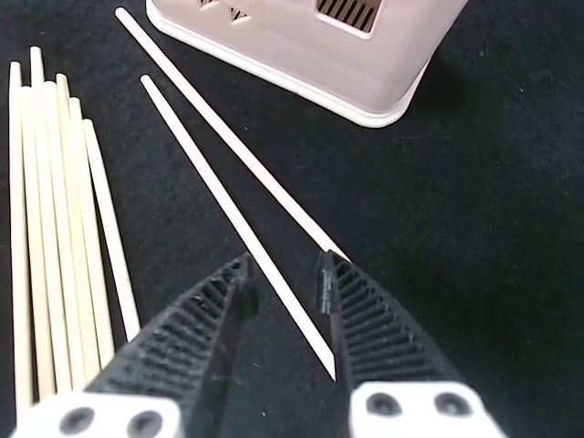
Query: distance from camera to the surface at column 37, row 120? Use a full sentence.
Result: From where the picture was taken, the surface at column 37, row 120 is about 20 centimetres away.
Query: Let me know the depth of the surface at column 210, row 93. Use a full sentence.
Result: The picture puts the surface at column 210, row 93 at a depth of 21 centimetres.
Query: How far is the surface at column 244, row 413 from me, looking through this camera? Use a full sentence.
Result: The estimated depth of the surface at column 244, row 413 from the camera is 17 centimetres.
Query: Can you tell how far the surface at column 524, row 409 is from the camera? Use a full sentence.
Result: Seen from the camera, the surface at column 524, row 409 lies at a depth of 18 centimetres.
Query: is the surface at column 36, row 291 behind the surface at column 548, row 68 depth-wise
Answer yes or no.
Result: No.
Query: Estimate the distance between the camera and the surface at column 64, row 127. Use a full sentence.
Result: By my estimate, the surface at column 64, row 127 is 20 centimetres from the camera.
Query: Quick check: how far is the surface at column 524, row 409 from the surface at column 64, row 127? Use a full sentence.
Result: A string stretched from the surface at column 524, row 409 to the surface at column 64, row 127 would measure 24 centimetres.
